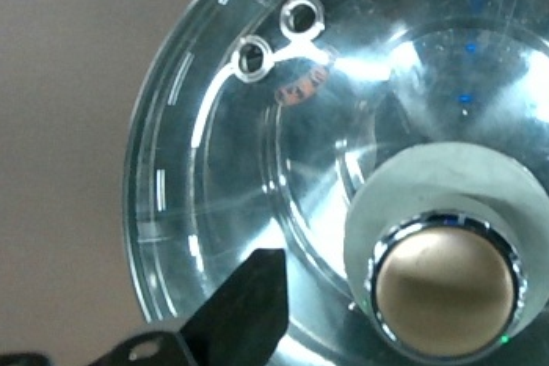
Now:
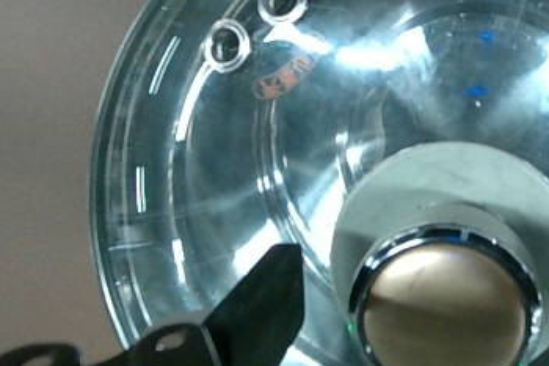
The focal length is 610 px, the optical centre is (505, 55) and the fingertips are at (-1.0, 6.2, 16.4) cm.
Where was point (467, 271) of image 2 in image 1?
[464, 250]
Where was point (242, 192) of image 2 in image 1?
[250, 192]
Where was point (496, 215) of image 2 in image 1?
[488, 205]
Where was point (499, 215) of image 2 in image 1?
[490, 205]
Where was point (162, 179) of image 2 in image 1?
[184, 180]
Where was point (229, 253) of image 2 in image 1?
[239, 247]
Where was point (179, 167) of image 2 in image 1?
[199, 168]
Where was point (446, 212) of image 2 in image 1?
[445, 201]
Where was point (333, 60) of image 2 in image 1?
[345, 71]
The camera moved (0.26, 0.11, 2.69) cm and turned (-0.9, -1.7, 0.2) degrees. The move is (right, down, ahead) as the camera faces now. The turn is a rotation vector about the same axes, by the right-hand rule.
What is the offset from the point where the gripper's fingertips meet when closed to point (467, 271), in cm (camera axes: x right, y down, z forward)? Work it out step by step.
Match in image 1: (464, 250)
Lens distortion: small
With the camera's turn undone = (464, 250) rotated by (0.9, 1.7, -0.2) degrees = (483, 239)
Shift in y = 239 - 271 = -32 px
Pixels from centre = 239 - 55 = 184 px
Depth = (focal length * move down - pixels from centre * move ahead) / shift = (610 * 0.11 - 184 * 2.69) / (-32) = (67.1 - 494.96) / (-32) = -427.86 / (-32) = 13.4 cm
Right of the camera = (x - centre x) * depth / focal length = (467 - 505) * 13.4 / 610 = -0.8 cm
Down from the camera = (y - centre y) * depth / focal length = (271 - 55) * 13.4 / 610 = 4.7 cm
Offset = (right, down, depth) - fingertips = (-0.8, 4.7, 13.4) - (-1.0, 6.2, 16.4) = (0.2, -1.5, -3.0) cm
Between the fingers? maybe
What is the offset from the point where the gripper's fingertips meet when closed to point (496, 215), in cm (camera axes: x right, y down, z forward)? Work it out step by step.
Match in image 1: (488, 205)
Lens distortion: small
With the camera's turn undone = (488, 205) rotated by (0.9, 1.7, -0.2) degrees = (507, 195)
Shift in y = 195 - 215 = -20 px
Pixels from centre = 195 - 55 = 140 px
Depth = (focal length * move down - pixels from centre * move ahead) / shift = (610 * 0.11 - 140 * 2.69) / (-20) = (67.1 - 376.6) / (-20) = -309.5 / (-20) = 15.5 cm
Right of the camera = (x - centre x) * depth / focal length = (496 - 505) * 15.5 / 610 = -0.2 cm
Down from the camera = (y - centre y) * depth / focal length = (215 - 55) * 15.5 / 610 = 4.1 cm
Offset = (right, down, depth) - fingertips = (-0.2, 4.1, 15.5) - (-1.0, 6.2, 16.4) = (0.8, -2.1, -0.9) cm
Between the fingers? no
